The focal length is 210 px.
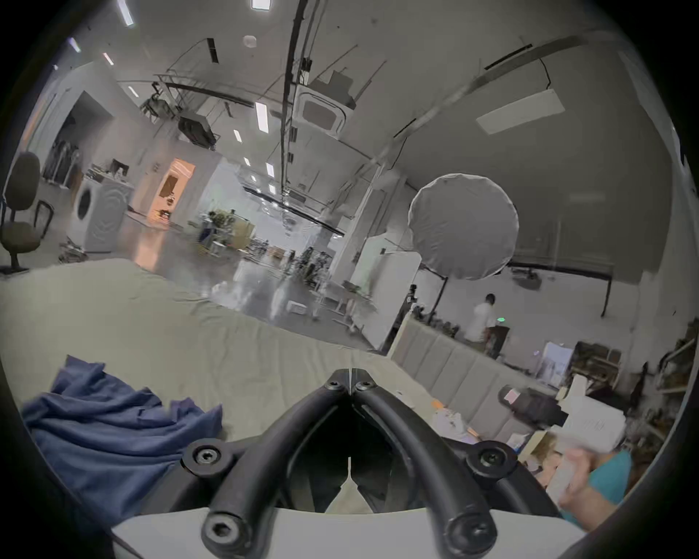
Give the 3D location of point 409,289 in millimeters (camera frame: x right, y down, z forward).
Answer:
(913, 145, 3076)

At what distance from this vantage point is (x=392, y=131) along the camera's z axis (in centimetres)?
449.5

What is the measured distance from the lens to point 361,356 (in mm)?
1279

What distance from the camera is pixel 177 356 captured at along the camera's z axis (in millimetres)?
463

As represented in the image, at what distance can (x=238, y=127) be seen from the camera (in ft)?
16.726

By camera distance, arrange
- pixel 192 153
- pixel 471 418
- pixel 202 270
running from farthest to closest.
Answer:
1. pixel 192 153
2. pixel 202 270
3. pixel 471 418

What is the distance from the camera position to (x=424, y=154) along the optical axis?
4.804 m

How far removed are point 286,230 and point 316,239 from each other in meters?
1.154

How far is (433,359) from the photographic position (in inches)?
44.48

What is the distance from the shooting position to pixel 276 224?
6.987 metres

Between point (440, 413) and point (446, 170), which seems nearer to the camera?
point (440, 413)

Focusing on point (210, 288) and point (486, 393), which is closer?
point (486, 393)

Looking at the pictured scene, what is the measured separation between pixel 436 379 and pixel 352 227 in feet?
18.769

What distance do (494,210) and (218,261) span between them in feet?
17.615

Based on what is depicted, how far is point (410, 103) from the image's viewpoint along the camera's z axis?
133.14 inches

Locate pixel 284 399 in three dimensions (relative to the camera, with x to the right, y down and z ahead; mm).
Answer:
(-205, 377, 565)

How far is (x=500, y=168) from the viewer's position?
12.075ft

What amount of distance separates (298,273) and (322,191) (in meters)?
3.454

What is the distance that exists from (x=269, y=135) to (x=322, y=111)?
152.55 inches

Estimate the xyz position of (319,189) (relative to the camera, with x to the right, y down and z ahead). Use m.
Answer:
(-1.217, -3.648, 7.749)

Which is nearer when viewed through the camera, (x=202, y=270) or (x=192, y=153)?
(x=202, y=270)

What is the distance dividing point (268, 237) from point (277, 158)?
2903mm

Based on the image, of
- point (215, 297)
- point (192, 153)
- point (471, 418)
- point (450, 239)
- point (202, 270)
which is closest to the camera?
point (471, 418)
